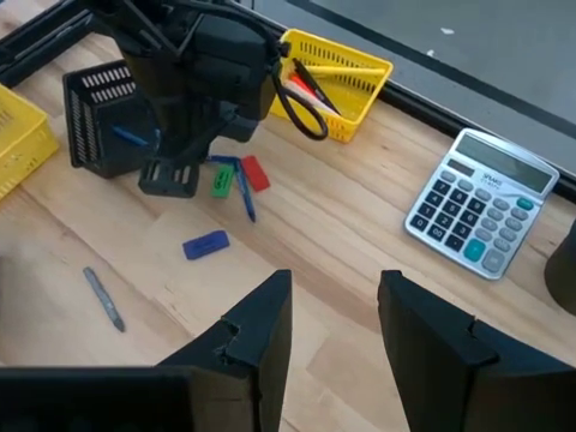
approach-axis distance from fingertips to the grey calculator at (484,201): 0.322 m
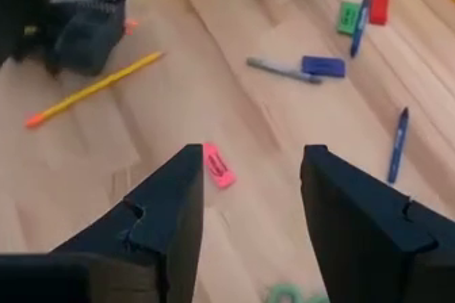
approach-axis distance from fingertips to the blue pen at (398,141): 0.322 m
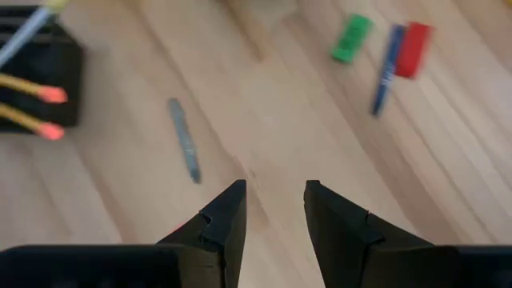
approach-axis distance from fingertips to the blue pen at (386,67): 0.156 m
